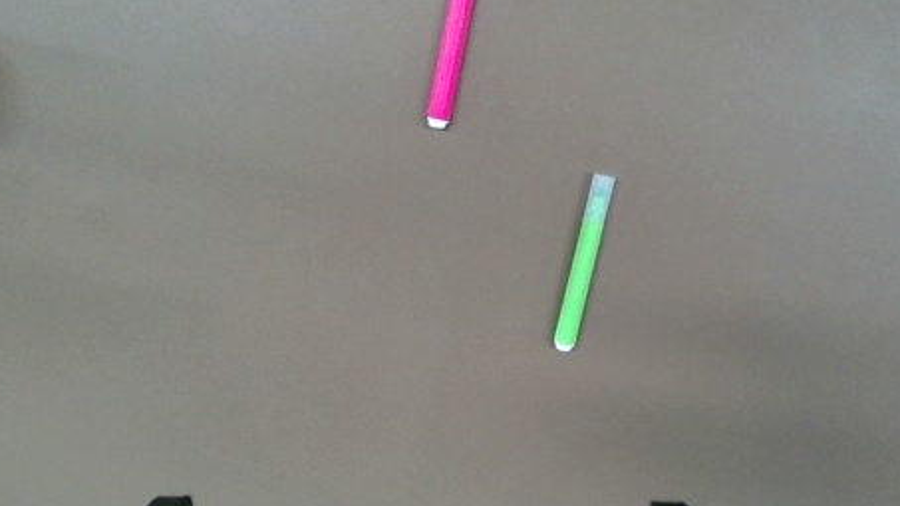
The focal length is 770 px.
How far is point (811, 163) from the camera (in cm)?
54.2
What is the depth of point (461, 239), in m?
0.56
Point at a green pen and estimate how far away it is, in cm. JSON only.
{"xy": [602, 183], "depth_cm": 54.5}
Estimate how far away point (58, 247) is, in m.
0.57
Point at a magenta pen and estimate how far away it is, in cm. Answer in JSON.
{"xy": [461, 8], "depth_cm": 52.7}
